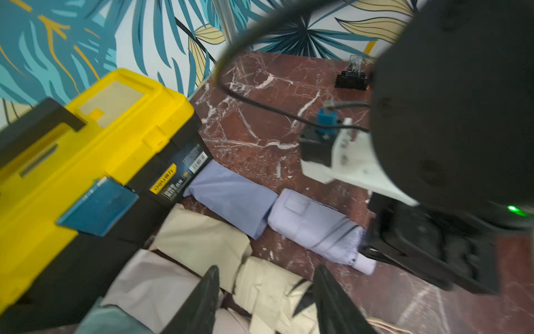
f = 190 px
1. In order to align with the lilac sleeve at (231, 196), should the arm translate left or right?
Left
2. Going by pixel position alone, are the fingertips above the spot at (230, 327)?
Yes
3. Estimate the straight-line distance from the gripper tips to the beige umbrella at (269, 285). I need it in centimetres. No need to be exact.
17 cm
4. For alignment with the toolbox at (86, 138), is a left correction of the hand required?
Yes
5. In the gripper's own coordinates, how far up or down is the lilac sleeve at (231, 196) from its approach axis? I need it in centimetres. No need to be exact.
Down: 11 cm
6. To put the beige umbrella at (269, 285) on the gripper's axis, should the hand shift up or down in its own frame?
Down
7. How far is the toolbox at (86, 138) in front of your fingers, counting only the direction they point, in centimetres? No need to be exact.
17 cm
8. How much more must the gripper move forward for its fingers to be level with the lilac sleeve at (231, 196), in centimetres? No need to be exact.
21 cm
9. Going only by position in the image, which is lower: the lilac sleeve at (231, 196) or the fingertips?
The fingertips
